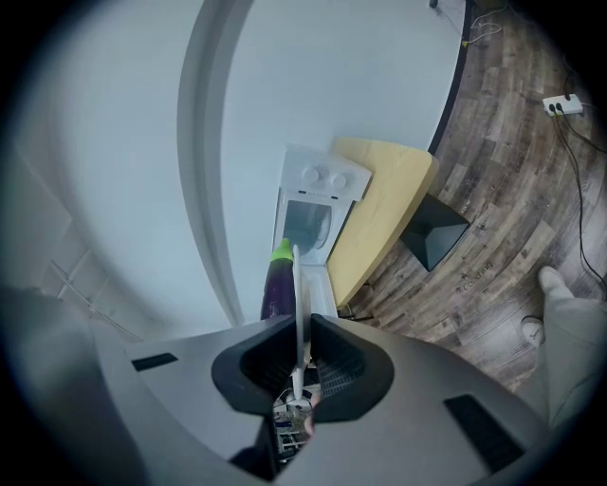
For this image, is the spot at (187,151) less than 28cm away from the camera?
(A) No (B) Yes
A
What's the distance from my viewpoint to the spot at (332,178)?
(A) 258.1cm (B) 69.0cm (C) 35.7cm (D) 133.4cm
C
Roughly how much farther back than the spot at (399,149) is the spot at (174,211)?
(A) 18.7cm (B) 36.4cm
B
How much distance separates the camera from the spot at (183,233)?
(A) 148.2cm (B) 74.7cm (C) 37.7cm (D) 19.0cm
B
Looking at this photo, what's the depth of the spot at (415,155)?
(A) 13.6cm (B) 23.7cm
B
